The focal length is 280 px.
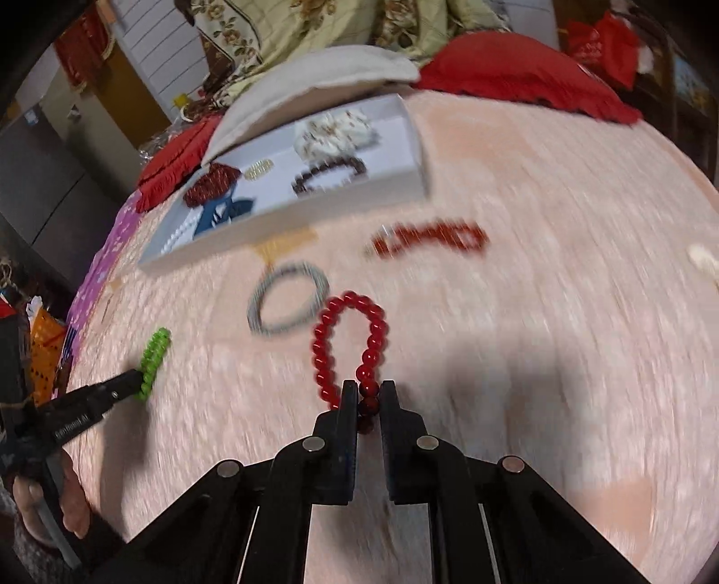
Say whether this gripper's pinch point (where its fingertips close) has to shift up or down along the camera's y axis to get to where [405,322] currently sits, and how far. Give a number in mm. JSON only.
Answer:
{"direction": "up", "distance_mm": 35}

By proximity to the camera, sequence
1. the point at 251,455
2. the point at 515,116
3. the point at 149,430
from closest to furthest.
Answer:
the point at 251,455 → the point at 149,430 → the point at 515,116

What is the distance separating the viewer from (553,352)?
11.3 centimetres

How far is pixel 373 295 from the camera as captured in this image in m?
0.163

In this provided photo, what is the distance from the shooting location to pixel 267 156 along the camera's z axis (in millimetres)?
338

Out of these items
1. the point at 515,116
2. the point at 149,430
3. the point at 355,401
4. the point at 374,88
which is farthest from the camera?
the point at 374,88

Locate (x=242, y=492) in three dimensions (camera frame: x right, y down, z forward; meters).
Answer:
(-0.033, 0.048, 0.060)

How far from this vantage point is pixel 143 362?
0.193 metres

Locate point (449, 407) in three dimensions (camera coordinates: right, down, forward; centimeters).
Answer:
(4.0, 4.1, 12.0)

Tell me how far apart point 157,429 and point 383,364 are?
188 millimetres

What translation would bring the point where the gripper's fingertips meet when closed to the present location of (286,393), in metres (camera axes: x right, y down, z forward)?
(-0.044, 0.006, 0.019)

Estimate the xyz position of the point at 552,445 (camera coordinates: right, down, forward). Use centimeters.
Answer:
(8.6, 5.7, 9.4)

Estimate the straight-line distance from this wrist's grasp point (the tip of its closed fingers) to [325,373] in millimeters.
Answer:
27

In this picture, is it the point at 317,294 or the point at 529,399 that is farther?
the point at 317,294

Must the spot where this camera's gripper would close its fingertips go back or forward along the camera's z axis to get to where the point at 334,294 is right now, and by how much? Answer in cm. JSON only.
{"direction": "forward", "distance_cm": 4.3}

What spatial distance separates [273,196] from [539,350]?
27.2 centimetres

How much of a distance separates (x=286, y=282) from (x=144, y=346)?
183mm

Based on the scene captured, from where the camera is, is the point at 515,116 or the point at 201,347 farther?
the point at 515,116

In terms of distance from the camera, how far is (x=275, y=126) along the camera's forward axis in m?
0.393

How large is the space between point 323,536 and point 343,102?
540 mm

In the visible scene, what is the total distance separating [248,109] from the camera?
35.4 cm

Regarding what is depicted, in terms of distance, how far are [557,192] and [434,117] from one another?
188mm

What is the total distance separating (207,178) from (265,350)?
30.9 cm

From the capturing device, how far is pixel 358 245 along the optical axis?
18.8cm

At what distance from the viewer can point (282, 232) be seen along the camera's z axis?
21.9 cm

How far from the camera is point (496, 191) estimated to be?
175 millimetres

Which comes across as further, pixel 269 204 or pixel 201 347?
pixel 269 204
